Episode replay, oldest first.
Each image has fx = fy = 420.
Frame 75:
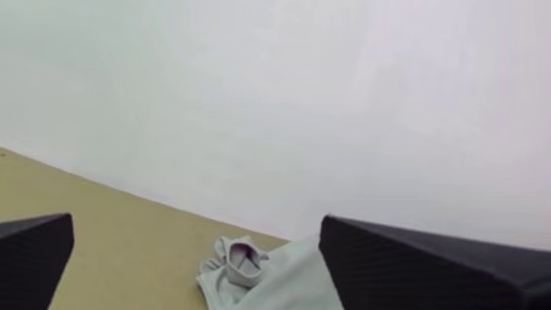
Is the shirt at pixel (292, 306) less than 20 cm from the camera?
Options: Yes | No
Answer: No
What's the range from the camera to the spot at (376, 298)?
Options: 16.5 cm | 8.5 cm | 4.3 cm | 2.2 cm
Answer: 8.5 cm
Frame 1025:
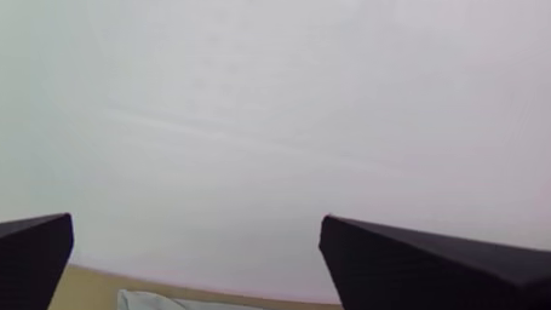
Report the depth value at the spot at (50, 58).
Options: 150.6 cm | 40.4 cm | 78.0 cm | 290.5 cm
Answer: 40.4 cm
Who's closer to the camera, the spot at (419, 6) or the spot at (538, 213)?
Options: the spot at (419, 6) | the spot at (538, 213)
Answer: the spot at (419, 6)
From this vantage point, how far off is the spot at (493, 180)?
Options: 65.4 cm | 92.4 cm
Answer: 65.4 cm
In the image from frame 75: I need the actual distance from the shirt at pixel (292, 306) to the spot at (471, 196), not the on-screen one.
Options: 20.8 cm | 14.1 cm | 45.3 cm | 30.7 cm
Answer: 45.3 cm
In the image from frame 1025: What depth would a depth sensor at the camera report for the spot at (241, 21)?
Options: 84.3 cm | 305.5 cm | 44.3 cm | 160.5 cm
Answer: 44.3 cm
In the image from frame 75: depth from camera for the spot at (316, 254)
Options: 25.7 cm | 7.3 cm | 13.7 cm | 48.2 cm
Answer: 48.2 cm
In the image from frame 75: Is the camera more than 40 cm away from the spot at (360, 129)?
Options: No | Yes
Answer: Yes
